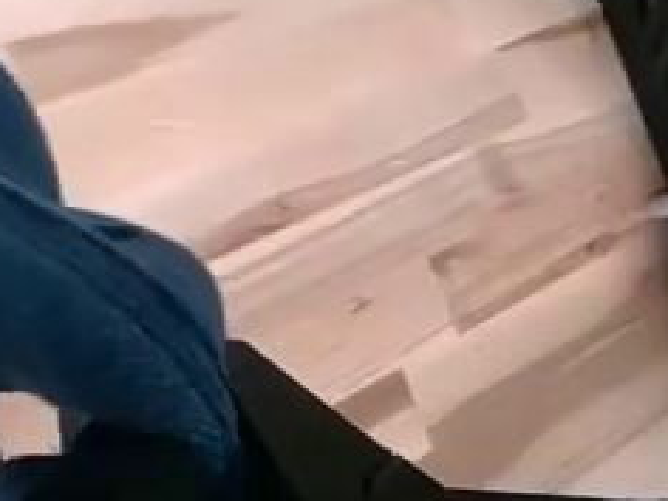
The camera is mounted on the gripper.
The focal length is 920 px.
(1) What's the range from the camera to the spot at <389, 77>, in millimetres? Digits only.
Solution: 498
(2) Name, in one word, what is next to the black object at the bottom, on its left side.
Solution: Fabric
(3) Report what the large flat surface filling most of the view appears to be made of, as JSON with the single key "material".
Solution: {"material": "wood"}
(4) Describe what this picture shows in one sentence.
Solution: A pale wooden surface with darker grain patches fills most of the view, with blue fabric at the left and black objects at the bottom and upper right edges.
